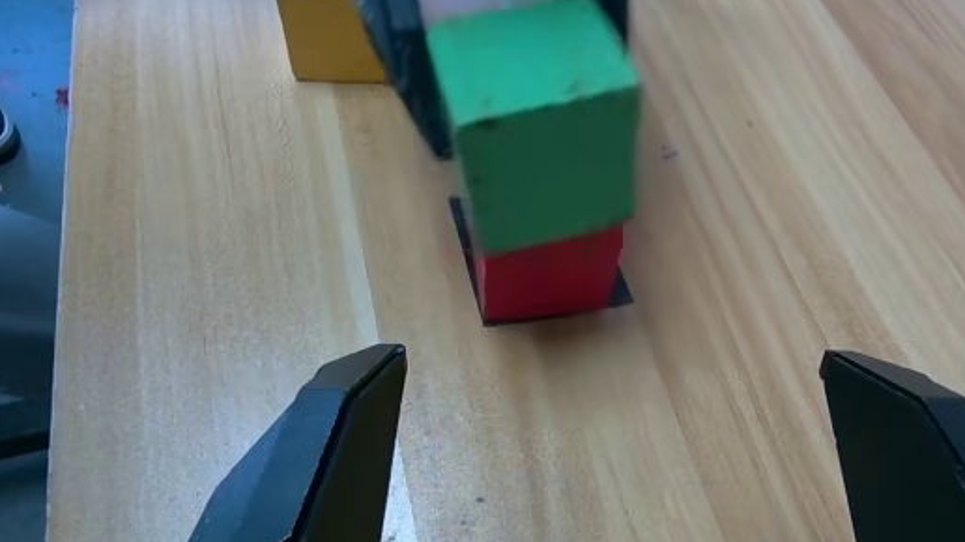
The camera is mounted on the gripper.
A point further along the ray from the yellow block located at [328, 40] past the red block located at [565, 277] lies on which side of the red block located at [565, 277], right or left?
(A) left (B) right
(B) right
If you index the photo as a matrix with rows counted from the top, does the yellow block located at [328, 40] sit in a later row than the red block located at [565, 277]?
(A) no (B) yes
(A) no
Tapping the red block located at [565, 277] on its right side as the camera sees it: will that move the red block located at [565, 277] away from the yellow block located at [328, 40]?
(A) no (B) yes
(A) no
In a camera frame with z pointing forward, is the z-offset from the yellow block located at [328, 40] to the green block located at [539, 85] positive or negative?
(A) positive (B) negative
(B) negative
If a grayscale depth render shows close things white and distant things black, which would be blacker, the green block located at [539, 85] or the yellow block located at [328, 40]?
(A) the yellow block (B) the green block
(A) the yellow block
